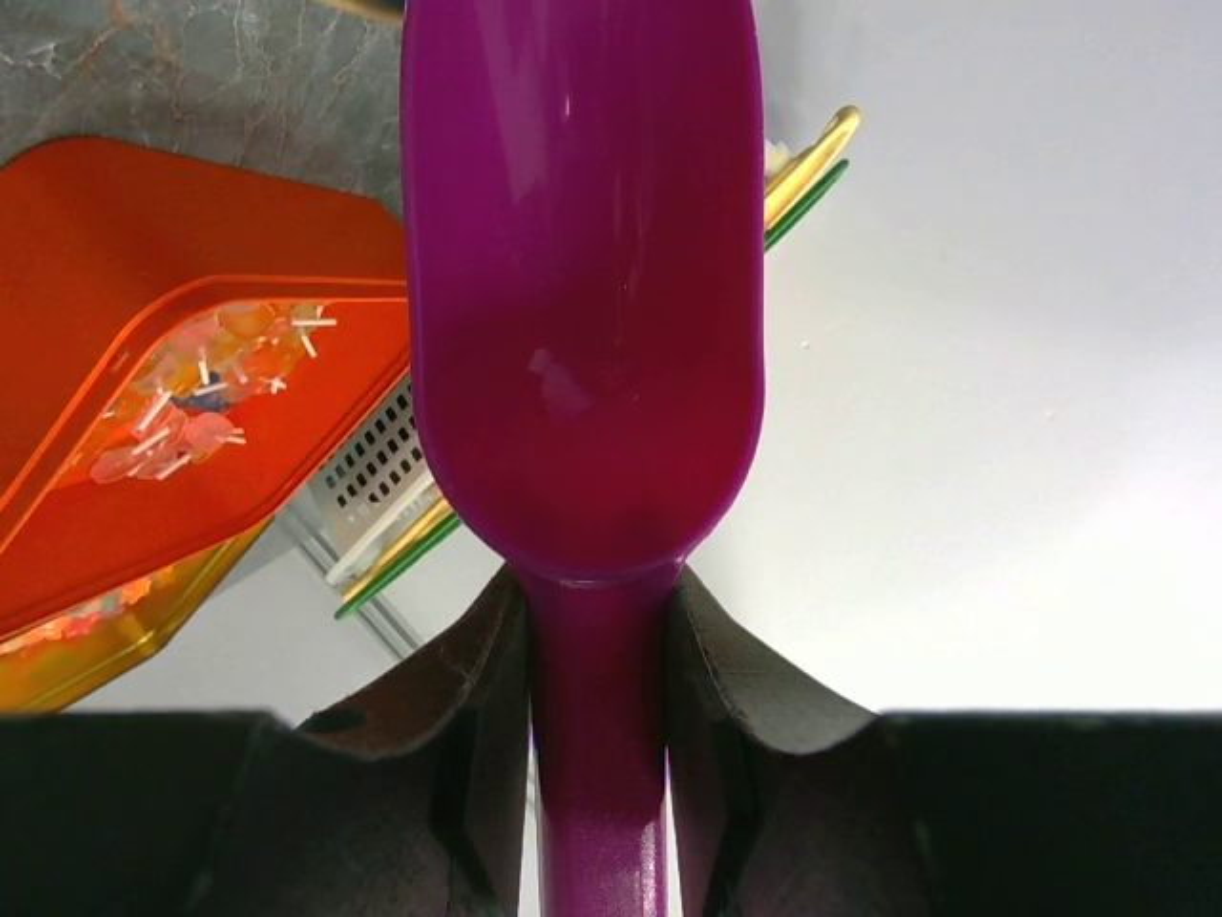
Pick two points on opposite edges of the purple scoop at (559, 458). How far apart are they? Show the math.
Real size ≈ 5.1 cm
Endpoints: (428, 458), (751, 458)
Size in pixels = 751 - 428 = 323 px
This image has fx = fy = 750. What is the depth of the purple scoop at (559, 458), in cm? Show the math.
Depth = focal length × real size / size in pixels = 750 × 5.1 / 323 = 11.8 cm
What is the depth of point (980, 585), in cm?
58.4
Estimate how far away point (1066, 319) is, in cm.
49.2
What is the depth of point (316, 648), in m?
0.814
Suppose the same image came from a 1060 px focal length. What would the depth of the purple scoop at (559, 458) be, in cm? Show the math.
Depth = focal length × real size / size in pixels = 1060 × 5.1 / 323 = 16.7 cm
